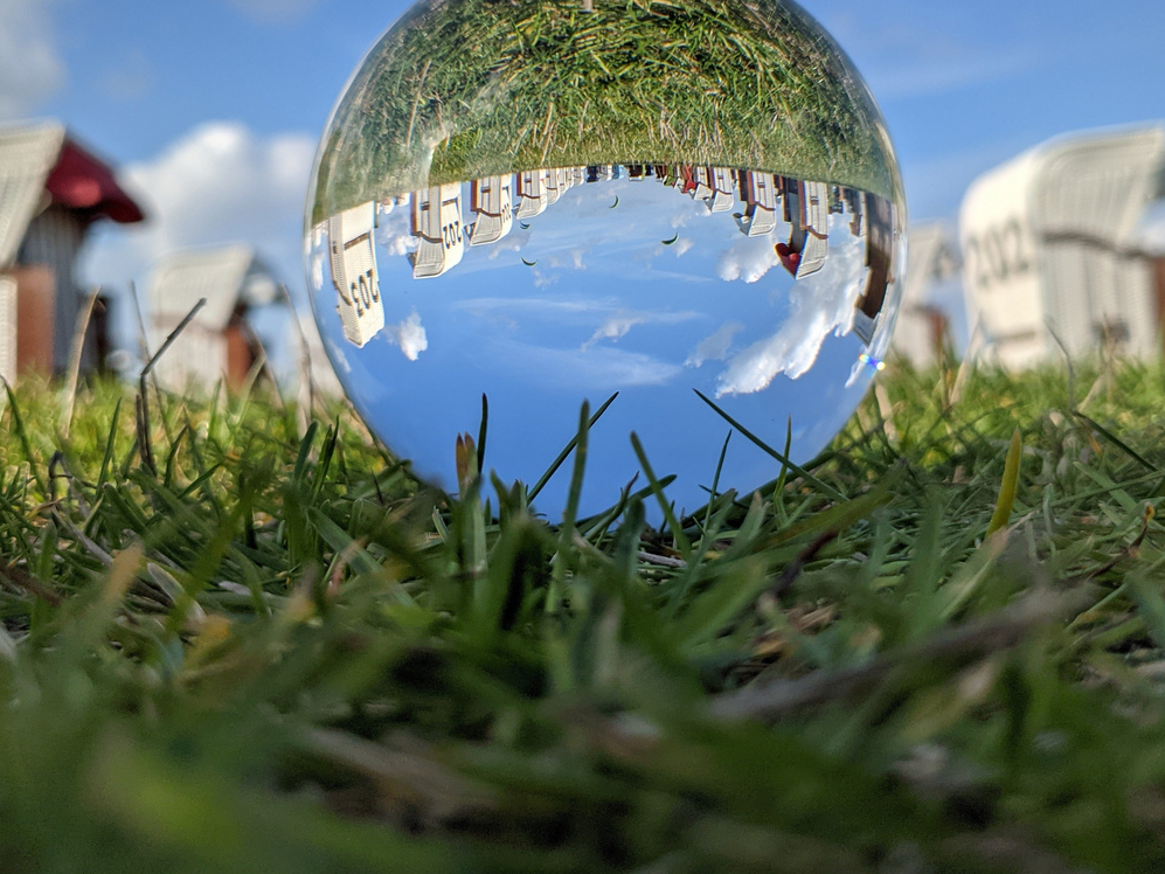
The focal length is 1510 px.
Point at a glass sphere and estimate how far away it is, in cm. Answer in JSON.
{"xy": [609, 224], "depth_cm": 19.5}
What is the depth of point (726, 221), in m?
0.198
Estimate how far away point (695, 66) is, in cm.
20.3
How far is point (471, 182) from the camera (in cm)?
20.0
